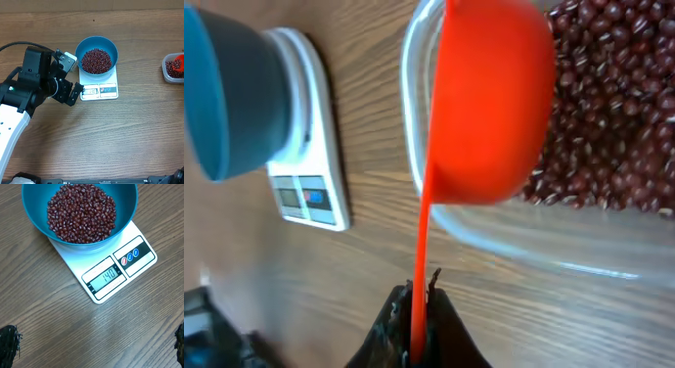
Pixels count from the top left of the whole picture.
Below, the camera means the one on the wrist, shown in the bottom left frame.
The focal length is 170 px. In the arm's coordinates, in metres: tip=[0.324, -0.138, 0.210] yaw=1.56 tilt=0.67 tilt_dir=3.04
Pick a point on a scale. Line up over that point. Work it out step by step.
Scale: pixel (140, 242)
Going straight down, the gripper lands at: (89, 319)
Offset right in the image ≈ 0.092 m
Offset up in the image ≈ 0.145 m
Image right, in the arm's axes = (cos(yaw), sin(yaw)) = (cos(1.56), sin(1.56)) = (0.011, 1.000)
Image up, in the arm's axes = (-sin(yaw), cos(yaw)) = (-1.000, 0.011)
Move = offset right × image right + offset up × image up = 0.092 × (0.011, 1.000) + 0.145 × (-1.000, 0.011) = (-0.144, 0.094) m
Target = tip + move = (0.324, -0.138) + (-0.144, 0.094) = (0.180, -0.044) m
Length of the move = √((-0.144)² + 0.094²) = 0.172 m
Already lined up (within 0.02 m)? 0.172 ≥ 0.02, so no
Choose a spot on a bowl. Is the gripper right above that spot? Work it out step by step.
Bowl: pixel (35, 214)
Going straight down, the gripper lands at: (89, 319)
Offset right in the image ≈ -0.088 m
Offset up in the image ≈ 0.153 m
Image right, in the arm's axes = (cos(yaw), sin(yaw)) = (cos(1.56), sin(1.56)) = (0.011, 1.000)
Image up, in the arm's axes = (-sin(yaw), cos(yaw)) = (-1.000, 0.011)
Move = offset right × image right + offset up × image up = -0.088 × (0.011, 1.000) + 0.153 × (-1.000, 0.011) = (-0.154, -0.086) m
Target = tip + move = (0.324, -0.138) + (-0.154, -0.086) = (0.170, -0.224) m
Length of the move = √((-0.154)² + (-0.086)²) = 0.176 m
Lined up (within 0.02 m)? 0.176 ≥ 0.02, so no
